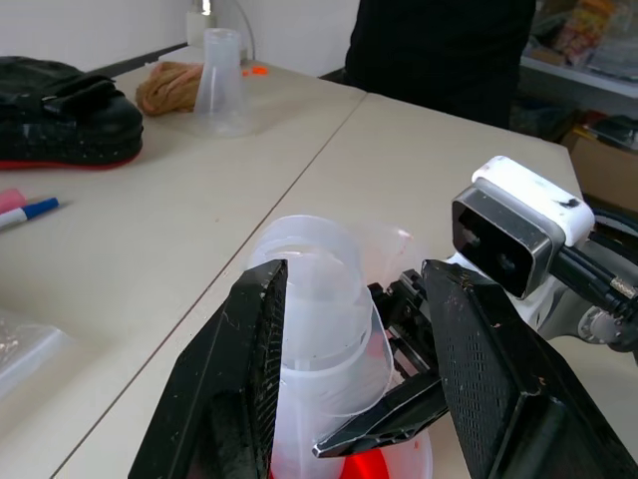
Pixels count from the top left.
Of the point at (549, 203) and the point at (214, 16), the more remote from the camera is the point at (214, 16).
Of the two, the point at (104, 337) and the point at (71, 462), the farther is the point at (104, 337).
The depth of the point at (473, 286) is 8cm.
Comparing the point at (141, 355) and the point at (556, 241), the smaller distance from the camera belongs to the point at (556, 241).
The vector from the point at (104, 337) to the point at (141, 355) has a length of 3cm.
